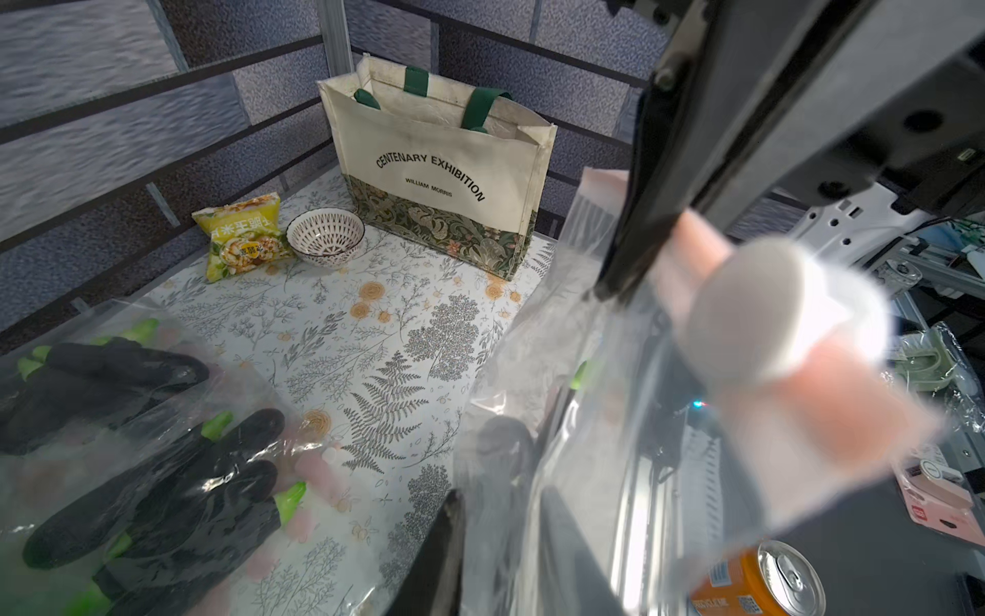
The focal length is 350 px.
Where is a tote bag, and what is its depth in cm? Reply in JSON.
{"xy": [442, 150], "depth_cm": 50.6}
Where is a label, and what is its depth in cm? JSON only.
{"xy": [720, 576], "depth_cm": 32.8}
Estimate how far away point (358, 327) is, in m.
0.521
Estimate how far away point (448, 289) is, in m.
0.594
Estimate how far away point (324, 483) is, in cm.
38.9
